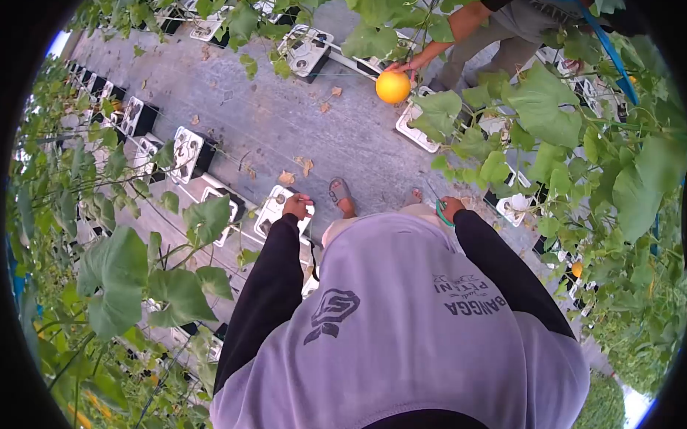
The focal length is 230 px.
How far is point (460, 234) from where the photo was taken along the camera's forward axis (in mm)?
539

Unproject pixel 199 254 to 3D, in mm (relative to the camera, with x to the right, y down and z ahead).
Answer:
(-1149, 311, 1528)

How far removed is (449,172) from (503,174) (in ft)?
1.494

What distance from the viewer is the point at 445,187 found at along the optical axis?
1.391 m

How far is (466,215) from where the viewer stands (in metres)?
0.511

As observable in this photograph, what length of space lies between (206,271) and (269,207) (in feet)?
2.058

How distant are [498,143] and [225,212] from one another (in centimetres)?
91.2

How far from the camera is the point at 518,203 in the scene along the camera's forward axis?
3.837 feet

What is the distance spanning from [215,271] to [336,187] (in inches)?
34.26

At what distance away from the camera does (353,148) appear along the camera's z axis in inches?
52.72

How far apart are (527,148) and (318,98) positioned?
3.828 feet

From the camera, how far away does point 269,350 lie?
0.664ft

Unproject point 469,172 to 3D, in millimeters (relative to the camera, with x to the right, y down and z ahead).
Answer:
(571, -195, 906)

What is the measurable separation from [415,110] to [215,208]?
97.3 cm

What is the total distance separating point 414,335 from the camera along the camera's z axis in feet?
0.600

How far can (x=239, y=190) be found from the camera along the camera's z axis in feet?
4.587

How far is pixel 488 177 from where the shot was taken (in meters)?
0.575

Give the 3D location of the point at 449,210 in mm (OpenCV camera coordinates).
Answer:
(320, -14, 637)
